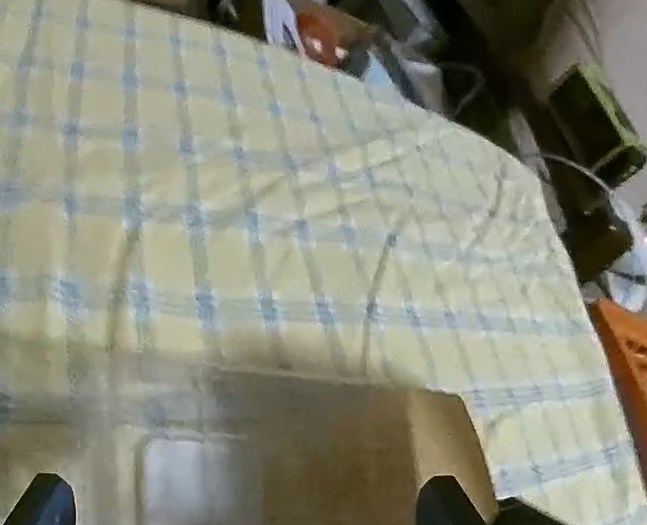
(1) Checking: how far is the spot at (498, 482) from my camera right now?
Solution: 25.7 centimeters
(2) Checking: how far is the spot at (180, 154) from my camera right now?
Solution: 26.7 centimeters
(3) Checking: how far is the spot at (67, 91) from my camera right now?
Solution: 25.3 centimeters
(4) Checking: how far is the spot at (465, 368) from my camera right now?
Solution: 29.1 centimeters
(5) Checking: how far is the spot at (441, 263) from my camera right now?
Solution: 33.1 centimeters
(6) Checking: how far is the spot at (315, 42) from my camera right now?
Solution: 74.5 centimeters
